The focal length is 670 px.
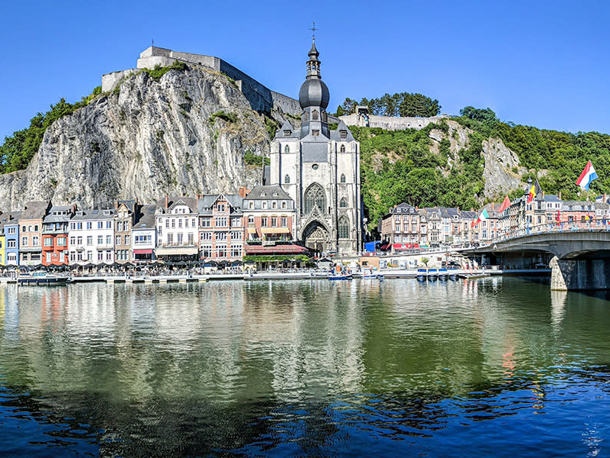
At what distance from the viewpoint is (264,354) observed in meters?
29.4

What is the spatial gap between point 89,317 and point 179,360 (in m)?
18.5

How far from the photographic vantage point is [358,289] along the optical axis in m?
65.5

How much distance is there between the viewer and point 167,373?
25650 millimetres

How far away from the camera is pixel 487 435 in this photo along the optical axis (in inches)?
705

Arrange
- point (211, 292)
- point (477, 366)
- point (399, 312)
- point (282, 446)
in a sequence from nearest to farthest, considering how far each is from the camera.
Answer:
point (282, 446) < point (477, 366) < point (399, 312) < point (211, 292)

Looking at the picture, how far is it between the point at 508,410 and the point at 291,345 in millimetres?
13333

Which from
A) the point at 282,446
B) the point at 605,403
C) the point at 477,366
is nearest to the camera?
the point at 282,446

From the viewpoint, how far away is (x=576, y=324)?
38.6m

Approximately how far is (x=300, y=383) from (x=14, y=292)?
2051 inches

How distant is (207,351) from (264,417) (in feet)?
36.4

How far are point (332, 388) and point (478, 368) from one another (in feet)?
22.4

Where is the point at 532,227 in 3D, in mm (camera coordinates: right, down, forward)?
(22136, -179, 65035)

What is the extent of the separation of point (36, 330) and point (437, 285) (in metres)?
45.1

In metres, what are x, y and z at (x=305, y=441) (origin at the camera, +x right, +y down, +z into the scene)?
(0.01, 5.50, 17.46)

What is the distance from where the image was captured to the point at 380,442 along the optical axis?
17383mm

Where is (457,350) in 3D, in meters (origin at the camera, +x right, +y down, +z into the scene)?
(6.94, 5.52, 30.42)

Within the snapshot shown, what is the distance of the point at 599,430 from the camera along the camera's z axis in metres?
18.5

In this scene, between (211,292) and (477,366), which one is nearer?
(477,366)

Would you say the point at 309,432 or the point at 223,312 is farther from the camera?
the point at 223,312

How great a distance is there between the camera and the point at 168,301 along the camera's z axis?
5431 centimetres

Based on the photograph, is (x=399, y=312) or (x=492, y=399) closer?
(x=492, y=399)

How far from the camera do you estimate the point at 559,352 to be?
30.1 meters
